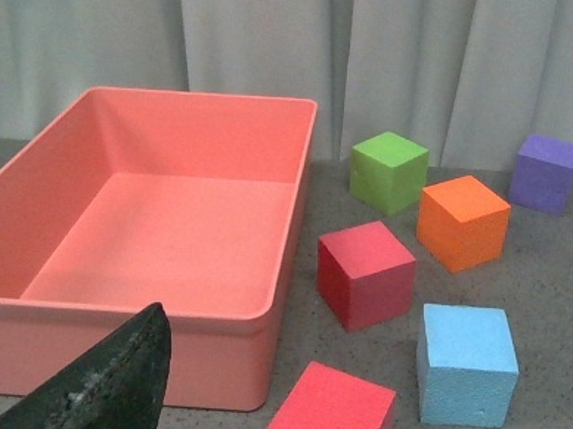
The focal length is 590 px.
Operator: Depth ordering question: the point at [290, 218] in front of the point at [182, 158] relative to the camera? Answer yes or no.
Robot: Yes
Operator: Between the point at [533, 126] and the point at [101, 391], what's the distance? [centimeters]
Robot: 69.9
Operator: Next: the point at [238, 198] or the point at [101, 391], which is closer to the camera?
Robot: point at [101, 391]
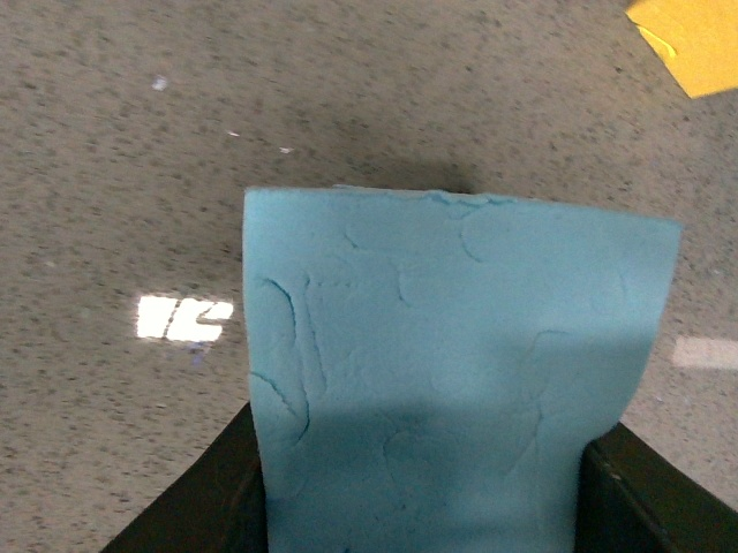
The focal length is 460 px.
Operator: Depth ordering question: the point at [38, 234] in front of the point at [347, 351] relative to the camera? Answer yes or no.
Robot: No
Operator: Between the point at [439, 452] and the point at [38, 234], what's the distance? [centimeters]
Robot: 18.9
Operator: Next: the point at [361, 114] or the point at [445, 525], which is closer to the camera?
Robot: point at [445, 525]
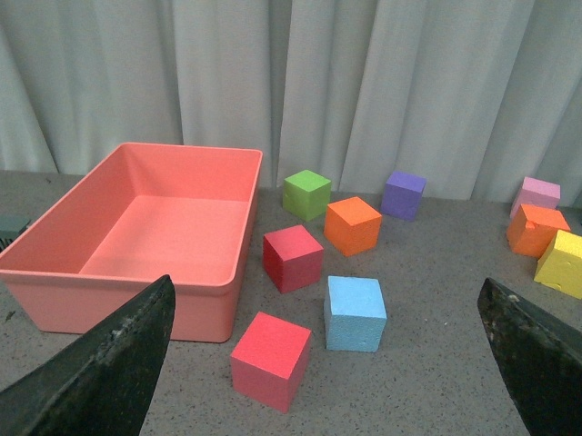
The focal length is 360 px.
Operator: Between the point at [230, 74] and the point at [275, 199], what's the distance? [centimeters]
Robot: 23.7
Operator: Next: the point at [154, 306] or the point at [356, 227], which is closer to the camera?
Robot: point at [154, 306]
